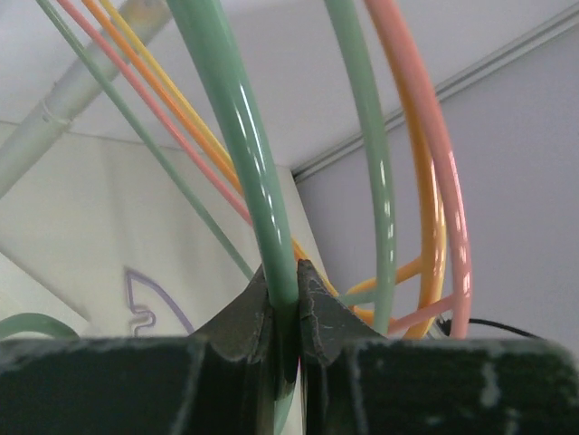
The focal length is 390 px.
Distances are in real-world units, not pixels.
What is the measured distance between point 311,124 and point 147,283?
0.44 m

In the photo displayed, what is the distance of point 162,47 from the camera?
0.45 metres

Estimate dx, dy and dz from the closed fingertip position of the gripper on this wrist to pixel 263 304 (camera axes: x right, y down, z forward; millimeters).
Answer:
(-6, 3, -52)

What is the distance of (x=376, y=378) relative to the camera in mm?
32

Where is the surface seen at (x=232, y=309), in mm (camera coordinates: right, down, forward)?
(-14, 22, 94)

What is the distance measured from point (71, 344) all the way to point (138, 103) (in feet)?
1.83

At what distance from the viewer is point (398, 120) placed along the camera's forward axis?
85.1cm

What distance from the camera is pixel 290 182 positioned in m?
0.95

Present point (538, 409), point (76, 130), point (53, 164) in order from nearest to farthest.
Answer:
point (538, 409) < point (53, 164) < point (76, 130)

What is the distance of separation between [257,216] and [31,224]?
47.5cm

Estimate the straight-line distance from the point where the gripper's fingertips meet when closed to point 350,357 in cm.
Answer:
11.5

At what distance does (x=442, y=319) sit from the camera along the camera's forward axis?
1.452 feet

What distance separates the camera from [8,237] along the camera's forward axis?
1.421 feet

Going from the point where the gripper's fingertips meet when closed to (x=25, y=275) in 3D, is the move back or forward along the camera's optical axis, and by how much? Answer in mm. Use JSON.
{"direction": "forward", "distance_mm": 269}

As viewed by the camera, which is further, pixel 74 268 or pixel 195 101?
pixel 195 101

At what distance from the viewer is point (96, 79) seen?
0.769ft

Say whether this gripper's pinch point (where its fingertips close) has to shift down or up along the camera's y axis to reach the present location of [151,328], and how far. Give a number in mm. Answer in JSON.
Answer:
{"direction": "down", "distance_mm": 130}

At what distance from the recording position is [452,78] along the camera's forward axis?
77.8cm

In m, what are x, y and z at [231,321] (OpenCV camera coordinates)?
(-0.013, 0.023, 0.087)

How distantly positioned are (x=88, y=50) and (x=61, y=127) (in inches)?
2.55

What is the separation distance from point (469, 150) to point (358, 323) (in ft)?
2.63

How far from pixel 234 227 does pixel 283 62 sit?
312 millimetres

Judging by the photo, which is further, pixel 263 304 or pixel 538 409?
pixel 263 304

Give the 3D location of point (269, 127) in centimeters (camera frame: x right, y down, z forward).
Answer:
(-3.8, -17.0, 73.3)

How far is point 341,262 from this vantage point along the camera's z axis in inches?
37.49

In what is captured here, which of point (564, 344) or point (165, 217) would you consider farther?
point (564, 344)

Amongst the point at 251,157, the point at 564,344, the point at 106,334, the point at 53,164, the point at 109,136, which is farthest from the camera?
the point at 564,344
